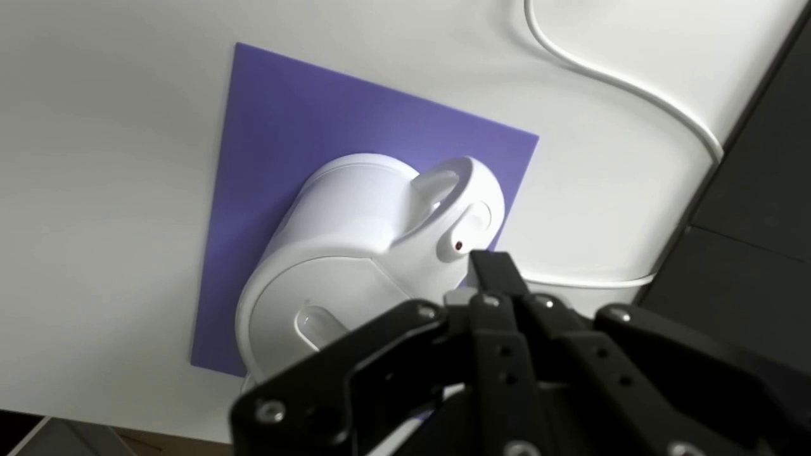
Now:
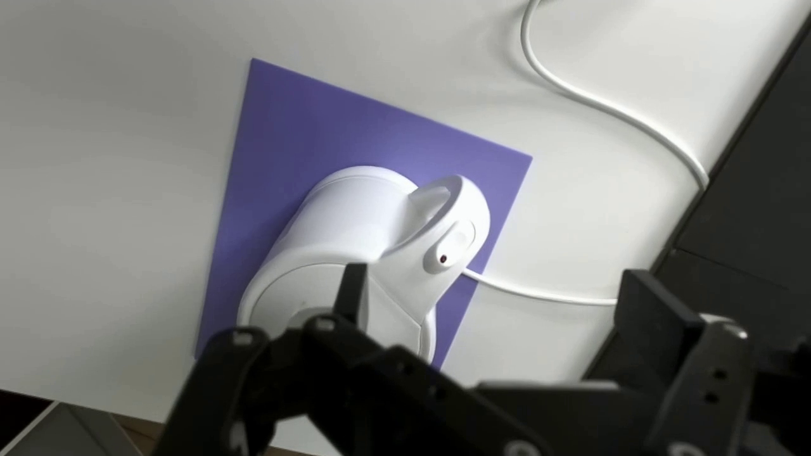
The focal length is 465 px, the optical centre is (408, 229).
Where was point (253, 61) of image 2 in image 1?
[238, 45]
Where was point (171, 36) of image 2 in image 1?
[148, 21]
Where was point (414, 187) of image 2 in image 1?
[416, 174]
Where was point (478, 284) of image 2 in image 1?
hidden
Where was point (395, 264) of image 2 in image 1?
[405, 254]
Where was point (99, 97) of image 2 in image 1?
[74, 92]
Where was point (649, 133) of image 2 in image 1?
[661, 106]
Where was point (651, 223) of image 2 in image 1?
[664, 201]
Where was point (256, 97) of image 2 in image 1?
[243, 84]
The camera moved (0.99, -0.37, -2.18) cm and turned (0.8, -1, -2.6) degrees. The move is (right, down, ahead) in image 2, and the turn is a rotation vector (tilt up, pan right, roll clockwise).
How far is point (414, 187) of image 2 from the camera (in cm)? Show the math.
In image 1: (416, 174)
Lens distortion: small
Without the rotation = (416, 174) rotated by (-0.8, 1, 2.6) degrees = (426, 181)
Shift in x = 426 − 414 = 12 px
Pixels from centre = 426 − 408 = 18 px
Depth = (focal length × move right − pixels from centre × move ahead) / shift = (465 × 0.99 − 18 × (-2.18)) / 12 = (460.35 − (-39.24)) / 12 = 499.59 / 12 = 41.6 cm
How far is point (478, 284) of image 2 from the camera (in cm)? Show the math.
In image 1: hidden, so can't triangulate
Estimated depth ≈ 46.3 cm
